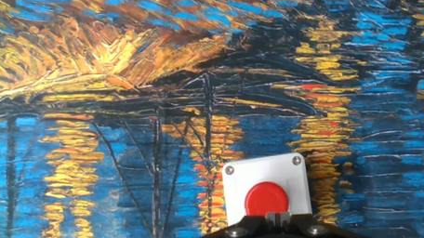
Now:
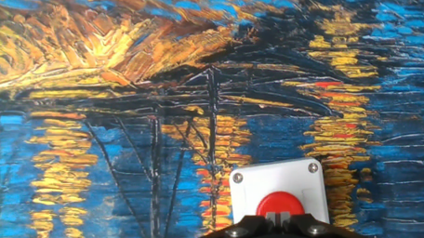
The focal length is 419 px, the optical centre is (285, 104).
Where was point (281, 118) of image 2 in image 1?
[270, 118]
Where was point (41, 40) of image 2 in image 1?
[53, 49]
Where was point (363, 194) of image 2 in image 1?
[345, 186]
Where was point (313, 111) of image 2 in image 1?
[300, 110]
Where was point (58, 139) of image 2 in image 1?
[68, 139]
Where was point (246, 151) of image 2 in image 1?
[239, 147]
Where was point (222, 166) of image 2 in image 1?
[217, 162]
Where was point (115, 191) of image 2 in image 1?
[120, 185]
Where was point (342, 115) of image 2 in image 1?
[326, 114]
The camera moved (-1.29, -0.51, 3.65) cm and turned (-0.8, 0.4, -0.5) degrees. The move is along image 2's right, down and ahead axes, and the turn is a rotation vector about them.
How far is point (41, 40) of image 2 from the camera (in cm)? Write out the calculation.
Same point in image 1: (53, 49)
Lens distortion: small
Corrected for the turn = (53, 49) rotated by (0.8, -0.4, 0.5) degrees = (49, 41)
Shift in x = 49 − 41 = 8 px, too small to triangulate
Depth by eye ≈ 36.1 cm
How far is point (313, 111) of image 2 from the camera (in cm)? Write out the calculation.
Same point in image 1: (300, 110)
Lens distortion: small
Corrected for the turn = (300, 110) rotated by (0.8, -0.4, 0.5) degrees = (297, 104)
Shift in x = 297 − 313 = -16 px
Pixels from centre = 297 − 285 = 12 px
Depth = (focal length × move right − pixels from centre × move ahead) / shift = (419 × (-1.29) − 12 × 3.65) / (-16) = (-540.51 − 43.8) / (-16) = -584.31 / (-16) = 36.5 cm
